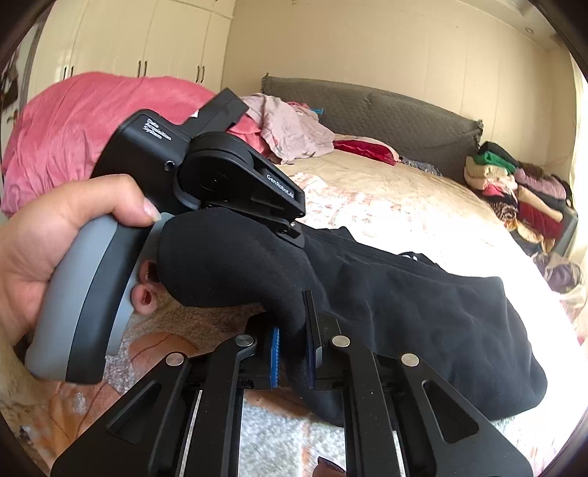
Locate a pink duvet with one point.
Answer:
(74, 121)

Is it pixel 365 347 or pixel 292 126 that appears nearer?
pixel 365 347

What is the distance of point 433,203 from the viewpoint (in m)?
0.660

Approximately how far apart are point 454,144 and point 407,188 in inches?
50.03

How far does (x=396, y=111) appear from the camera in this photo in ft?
5.086

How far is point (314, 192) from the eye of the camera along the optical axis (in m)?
0.513

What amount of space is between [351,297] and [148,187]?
18.0 cm

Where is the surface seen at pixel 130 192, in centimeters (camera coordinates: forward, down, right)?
(8.3, -2.2, -7.5)

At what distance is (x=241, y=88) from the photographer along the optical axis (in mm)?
2178

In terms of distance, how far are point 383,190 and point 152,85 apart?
2.475 ft

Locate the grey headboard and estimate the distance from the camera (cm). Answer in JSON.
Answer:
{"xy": [386, 117], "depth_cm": 160.1}

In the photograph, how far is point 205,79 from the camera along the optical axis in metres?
2.015

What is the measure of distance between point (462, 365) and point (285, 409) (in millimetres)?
152

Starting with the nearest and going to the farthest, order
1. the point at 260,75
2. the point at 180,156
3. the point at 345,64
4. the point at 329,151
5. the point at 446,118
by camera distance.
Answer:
1. the point at 180,156
2. the point at 329,151
3. the point at 446,118
4. the point at 345,64
5. the point at 260,75

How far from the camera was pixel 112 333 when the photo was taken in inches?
2.72

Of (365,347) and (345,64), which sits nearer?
(365,347)

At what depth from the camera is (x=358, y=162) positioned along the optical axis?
43.21 inches

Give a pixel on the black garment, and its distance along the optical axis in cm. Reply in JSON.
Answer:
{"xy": [423, 305], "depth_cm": 19.9}

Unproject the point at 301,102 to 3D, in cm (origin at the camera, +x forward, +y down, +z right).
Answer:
(183.4, -129.6, 8.7)

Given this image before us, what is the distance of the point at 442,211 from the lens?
24.00 inches
